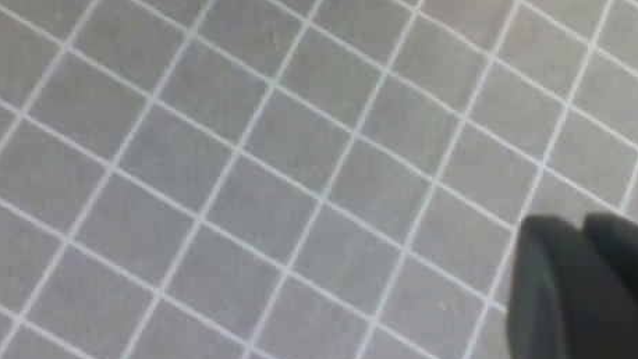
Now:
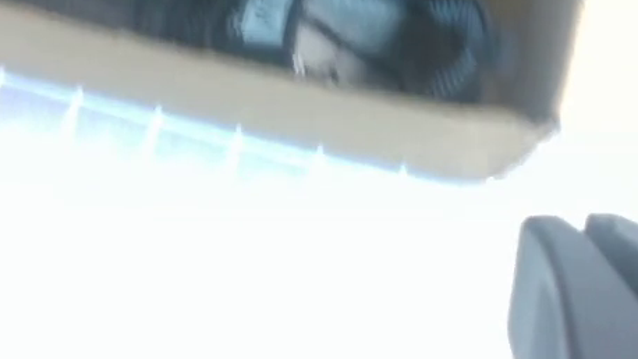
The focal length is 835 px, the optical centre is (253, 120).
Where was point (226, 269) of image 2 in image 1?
out of view
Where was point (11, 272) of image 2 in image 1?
out of view
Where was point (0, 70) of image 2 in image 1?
out of view
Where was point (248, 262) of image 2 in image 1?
out of view
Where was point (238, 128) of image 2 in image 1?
out of view
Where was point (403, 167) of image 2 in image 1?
out of view
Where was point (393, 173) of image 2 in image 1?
out of view
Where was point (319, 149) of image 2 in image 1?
out of view
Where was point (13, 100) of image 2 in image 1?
out of view
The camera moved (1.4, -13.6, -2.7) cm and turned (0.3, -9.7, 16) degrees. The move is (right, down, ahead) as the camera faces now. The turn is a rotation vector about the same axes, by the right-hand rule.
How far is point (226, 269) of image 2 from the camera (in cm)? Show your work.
In image 1: out of view, so can't triangulate
Depth ≈ 45.7 cm
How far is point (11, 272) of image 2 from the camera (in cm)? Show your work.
In image 1: out of view, so can't triangulate
Depth ≈ 45.9 cm
